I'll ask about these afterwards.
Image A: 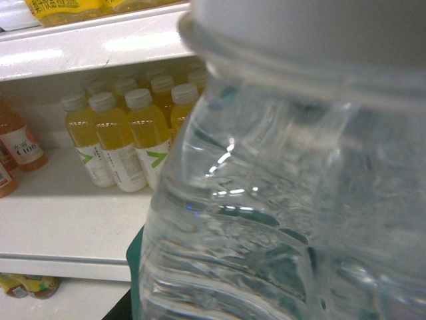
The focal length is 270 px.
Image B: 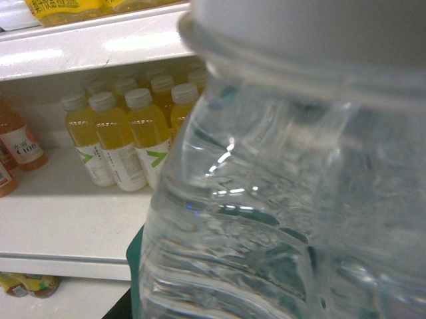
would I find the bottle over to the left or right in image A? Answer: left
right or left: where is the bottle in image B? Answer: left
